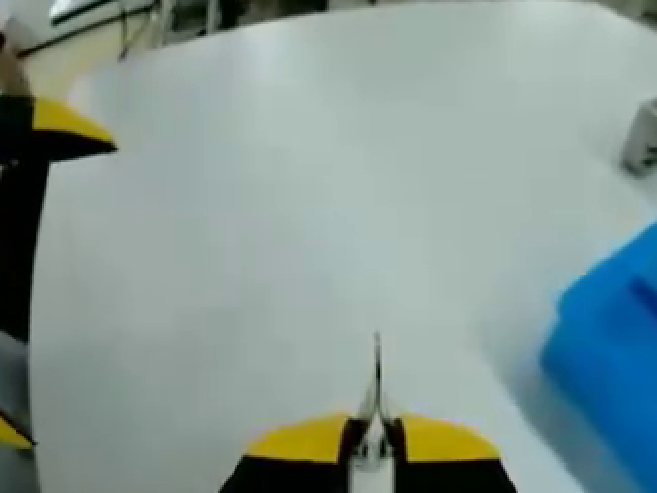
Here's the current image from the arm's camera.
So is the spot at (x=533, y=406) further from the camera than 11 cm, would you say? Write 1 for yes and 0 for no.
1
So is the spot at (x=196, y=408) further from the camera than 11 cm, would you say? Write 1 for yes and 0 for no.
1
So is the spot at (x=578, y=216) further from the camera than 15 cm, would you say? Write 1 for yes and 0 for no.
1
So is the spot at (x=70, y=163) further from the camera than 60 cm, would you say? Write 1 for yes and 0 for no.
0
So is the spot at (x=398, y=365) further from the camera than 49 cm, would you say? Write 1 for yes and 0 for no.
0
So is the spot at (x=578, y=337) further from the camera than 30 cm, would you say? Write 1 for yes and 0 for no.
0
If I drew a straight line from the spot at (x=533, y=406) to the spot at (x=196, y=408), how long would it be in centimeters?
about 17.3 cm
